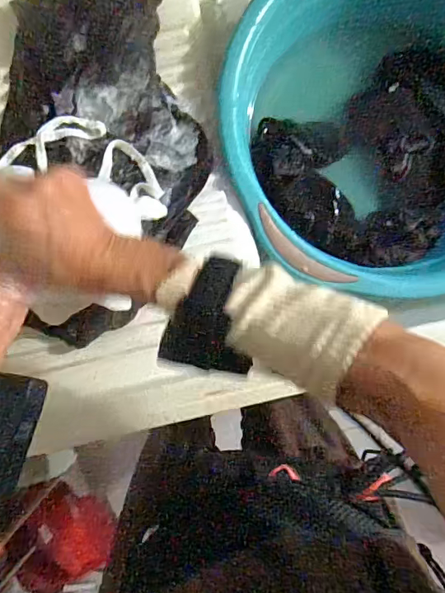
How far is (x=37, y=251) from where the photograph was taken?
284mm

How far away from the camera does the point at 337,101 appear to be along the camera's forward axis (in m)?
0.59

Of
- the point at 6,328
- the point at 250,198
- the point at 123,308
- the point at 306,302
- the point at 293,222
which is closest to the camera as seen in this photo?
the point at 306,302

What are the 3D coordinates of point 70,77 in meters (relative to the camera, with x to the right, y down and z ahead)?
(-0.167, -0.239, 0.493)

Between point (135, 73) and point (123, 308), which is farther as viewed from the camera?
point (135, 73)

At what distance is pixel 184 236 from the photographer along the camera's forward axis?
0.47m

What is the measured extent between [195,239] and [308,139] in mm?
238

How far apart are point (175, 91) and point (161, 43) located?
0.06 m

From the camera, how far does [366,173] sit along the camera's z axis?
23.55 inches

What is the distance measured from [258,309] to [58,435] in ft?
0.95

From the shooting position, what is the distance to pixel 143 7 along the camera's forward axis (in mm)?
492

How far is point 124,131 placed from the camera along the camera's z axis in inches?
19.34

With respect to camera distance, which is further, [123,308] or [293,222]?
[293,222]

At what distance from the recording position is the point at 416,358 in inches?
10.16

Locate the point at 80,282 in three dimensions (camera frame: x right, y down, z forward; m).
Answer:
(-0.094, -0.010, 0.300)

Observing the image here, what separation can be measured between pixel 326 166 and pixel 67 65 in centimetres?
33.7

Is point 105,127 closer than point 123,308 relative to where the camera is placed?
No

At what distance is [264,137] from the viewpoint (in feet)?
1.89

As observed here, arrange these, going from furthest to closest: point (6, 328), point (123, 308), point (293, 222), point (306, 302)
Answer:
point (293, 222)
point (123, 308)
point (6, 328)
point (306, 302)

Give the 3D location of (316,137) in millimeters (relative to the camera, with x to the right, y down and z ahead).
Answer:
(124, -210, 601)

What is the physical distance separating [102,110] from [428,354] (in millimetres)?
413

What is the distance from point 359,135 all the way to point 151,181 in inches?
11.55

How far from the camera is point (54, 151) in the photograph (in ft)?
1.57
